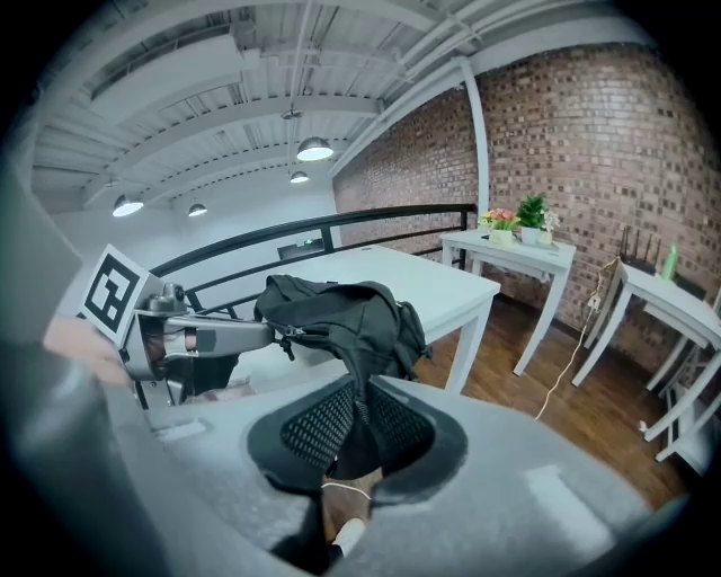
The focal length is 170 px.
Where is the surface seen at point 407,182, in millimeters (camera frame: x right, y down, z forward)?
(690, -1642, 2310)

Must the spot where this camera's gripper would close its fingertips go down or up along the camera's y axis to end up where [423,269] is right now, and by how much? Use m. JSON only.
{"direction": "up", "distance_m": 0.119}

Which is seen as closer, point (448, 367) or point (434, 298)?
point (434, 298)

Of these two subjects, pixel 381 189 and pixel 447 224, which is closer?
pixel 447 224

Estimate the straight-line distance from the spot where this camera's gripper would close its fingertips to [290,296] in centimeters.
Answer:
19.9

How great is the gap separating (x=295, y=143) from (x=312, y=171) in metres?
1.676

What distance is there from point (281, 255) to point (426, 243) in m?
4.834

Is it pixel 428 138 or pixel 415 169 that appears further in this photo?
pixel 415 169

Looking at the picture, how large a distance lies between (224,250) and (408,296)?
3.446ft

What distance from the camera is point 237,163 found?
2.800 m

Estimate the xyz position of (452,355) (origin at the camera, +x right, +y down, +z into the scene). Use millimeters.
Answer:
(645, 474, 1092)

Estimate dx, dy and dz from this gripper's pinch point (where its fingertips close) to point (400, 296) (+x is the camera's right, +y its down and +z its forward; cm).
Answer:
(10.1, -3.4, 30.3)

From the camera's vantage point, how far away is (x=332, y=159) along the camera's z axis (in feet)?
15.424

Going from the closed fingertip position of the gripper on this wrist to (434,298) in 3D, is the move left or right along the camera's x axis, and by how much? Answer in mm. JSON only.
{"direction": "right", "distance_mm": 176}

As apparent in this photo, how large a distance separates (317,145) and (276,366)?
8.074ft

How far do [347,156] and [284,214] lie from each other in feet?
8.759

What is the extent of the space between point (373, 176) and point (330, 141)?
5.561 feet

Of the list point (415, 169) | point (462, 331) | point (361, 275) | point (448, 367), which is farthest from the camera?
point (415, 169)

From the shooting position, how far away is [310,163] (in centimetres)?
461.2

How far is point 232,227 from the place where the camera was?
4.356 m

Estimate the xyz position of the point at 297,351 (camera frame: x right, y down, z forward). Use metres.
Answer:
(-0.112, 0.108, 0.278)

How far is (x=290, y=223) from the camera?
95.2 cm

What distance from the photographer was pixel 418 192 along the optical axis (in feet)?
7.204

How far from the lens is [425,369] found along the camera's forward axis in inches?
41.17

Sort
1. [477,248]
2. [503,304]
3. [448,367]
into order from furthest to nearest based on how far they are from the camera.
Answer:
1. [503,304]
2. [448,367]
3. [477,248]

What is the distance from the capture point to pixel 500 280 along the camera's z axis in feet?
4.864

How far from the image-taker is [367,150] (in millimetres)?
2916
